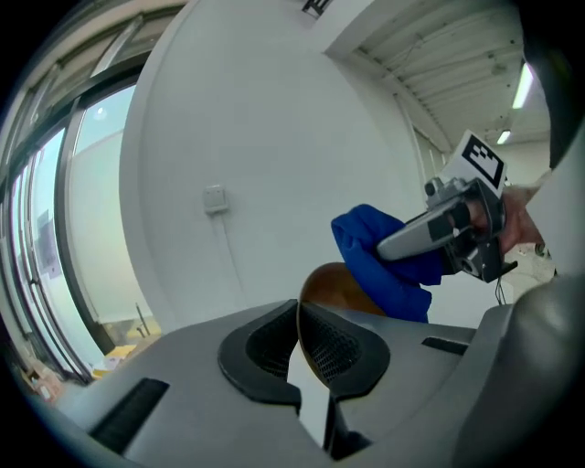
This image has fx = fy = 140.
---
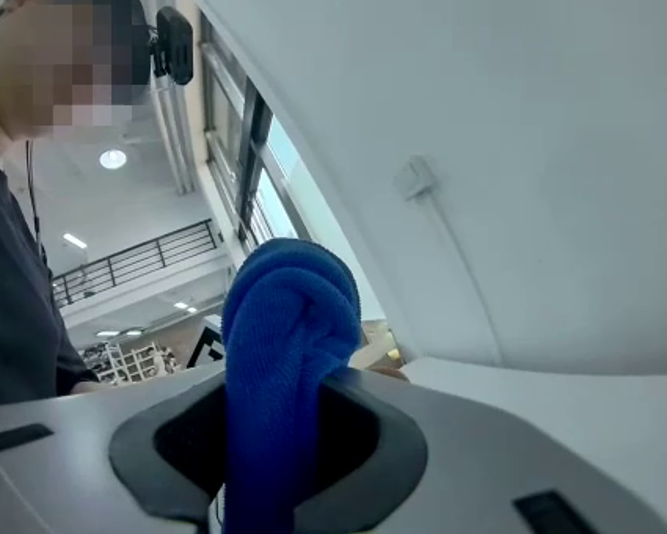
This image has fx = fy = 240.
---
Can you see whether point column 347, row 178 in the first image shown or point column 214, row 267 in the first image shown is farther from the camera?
point column 347, row 178 in the first image shown
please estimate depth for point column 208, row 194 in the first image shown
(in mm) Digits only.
410
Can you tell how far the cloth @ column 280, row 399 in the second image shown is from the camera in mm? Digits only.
74
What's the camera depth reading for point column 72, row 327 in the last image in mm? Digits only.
2949
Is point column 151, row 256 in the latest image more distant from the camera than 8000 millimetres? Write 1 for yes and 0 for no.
0
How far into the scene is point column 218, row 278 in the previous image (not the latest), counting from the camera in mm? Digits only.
456
